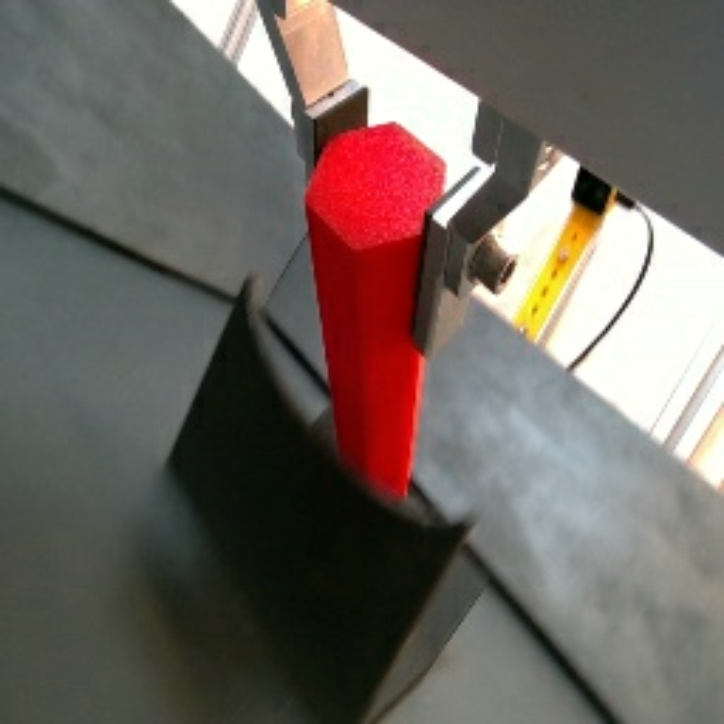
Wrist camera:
Can you tell me whether the spot at (357,329) or the spot at (533,332) is closer to the camera?
Answer:
the spot at (357,329)
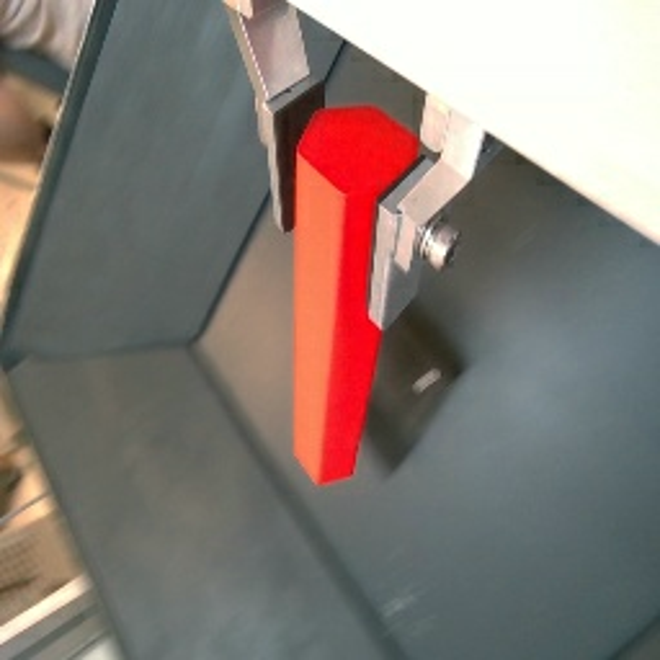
Can you tell me whether the spot at (81,305) or the spot at (630,287) is closer to the camera?
Answer:
the spot at (630,287)
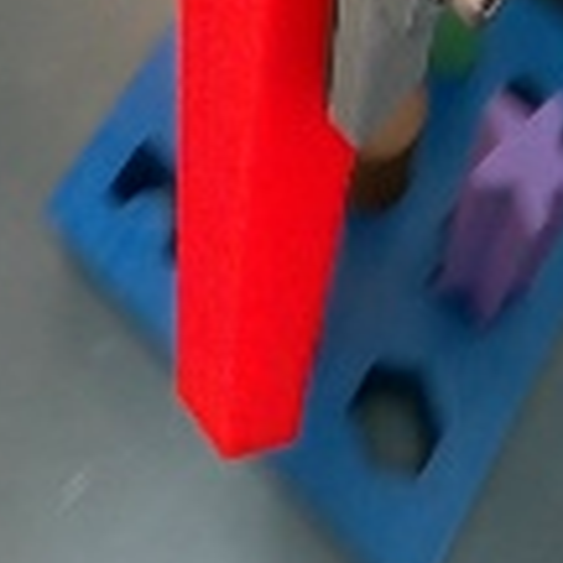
Can you tell me whether the spot at (2,450) or the spot at (461,211) is closer to the camera?
Answer:
the spot at (461,211)
